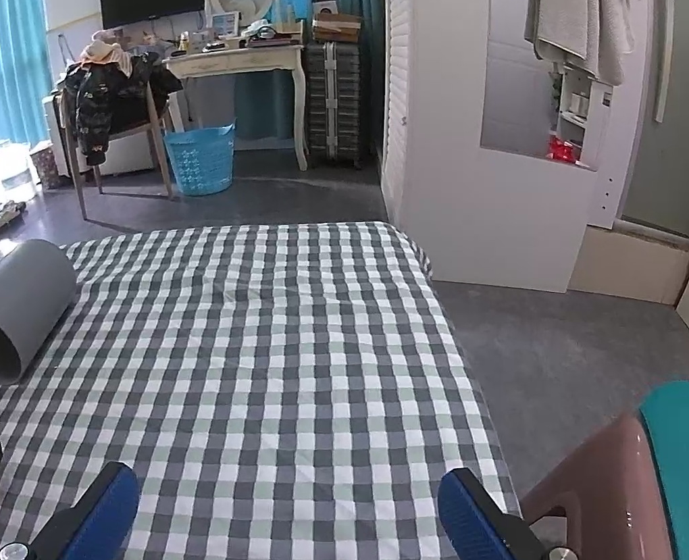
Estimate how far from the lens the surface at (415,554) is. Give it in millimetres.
~150 millimetres.

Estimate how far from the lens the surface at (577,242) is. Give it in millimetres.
~1203 millimetres.

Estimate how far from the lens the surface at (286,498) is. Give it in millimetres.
~171 millimetres.

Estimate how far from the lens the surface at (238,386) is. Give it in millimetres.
~230 millimetres.

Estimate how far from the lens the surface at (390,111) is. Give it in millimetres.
~1575 millimetres.

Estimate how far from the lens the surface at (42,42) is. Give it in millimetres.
~2161 millimetres.

